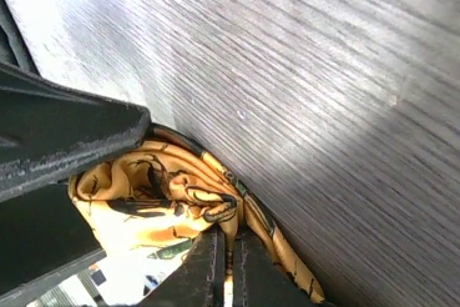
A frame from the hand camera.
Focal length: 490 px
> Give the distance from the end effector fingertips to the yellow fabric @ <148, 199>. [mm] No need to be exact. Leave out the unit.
29
